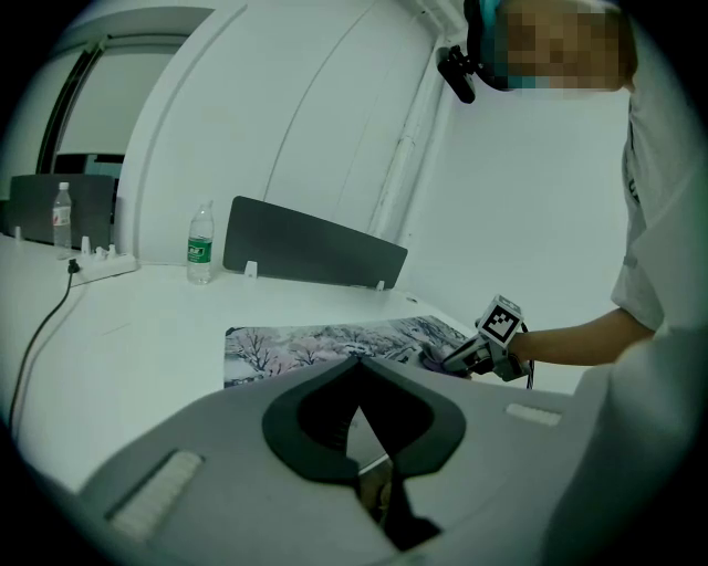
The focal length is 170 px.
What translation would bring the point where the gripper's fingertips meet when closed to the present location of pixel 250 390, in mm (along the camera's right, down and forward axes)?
(-54, -4, -53)

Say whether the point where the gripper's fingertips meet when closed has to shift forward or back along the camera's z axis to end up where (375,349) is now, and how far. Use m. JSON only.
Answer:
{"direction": "forward", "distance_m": 0.270}

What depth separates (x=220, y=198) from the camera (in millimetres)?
449

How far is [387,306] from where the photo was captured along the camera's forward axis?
0.685m

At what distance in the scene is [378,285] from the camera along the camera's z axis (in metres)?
0.846

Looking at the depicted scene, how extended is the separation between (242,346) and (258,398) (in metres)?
0.266

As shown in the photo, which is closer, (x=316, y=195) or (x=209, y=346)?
(x=209, y=346)

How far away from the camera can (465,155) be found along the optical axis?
79.1 cm

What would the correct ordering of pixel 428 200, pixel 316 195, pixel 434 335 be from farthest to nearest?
pixel 428 200
pixel 316 195
pixel 434 335

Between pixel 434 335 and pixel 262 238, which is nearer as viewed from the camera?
pixel 262 238

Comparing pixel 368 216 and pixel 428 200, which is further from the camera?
pixel 428 200

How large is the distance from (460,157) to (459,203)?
333 millimetres

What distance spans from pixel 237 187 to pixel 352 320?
1.982 feet

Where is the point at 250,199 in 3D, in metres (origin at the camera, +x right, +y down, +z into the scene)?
(-0.319, -0.238, 0.421)

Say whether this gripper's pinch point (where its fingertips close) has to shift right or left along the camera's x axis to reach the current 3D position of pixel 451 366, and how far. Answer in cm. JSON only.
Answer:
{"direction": "right", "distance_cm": 19.6}

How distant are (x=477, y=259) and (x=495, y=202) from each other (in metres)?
0.333

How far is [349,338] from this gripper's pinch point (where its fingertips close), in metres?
0.295

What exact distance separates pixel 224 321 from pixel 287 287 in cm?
26.7

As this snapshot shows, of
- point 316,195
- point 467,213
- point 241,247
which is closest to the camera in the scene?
point 241,247

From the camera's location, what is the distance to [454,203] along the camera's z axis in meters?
0.868

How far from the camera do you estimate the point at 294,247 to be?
55.6 centimetres

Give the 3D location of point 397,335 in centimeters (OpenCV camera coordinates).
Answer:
(12.1, 17.1, 47.6)

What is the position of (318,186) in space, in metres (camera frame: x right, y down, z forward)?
(-0.162, -0.385, 0.628)

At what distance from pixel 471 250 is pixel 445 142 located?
0.735 m

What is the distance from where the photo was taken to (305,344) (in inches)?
12.59

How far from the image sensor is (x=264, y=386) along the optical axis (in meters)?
0.063

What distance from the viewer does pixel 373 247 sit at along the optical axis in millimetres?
736
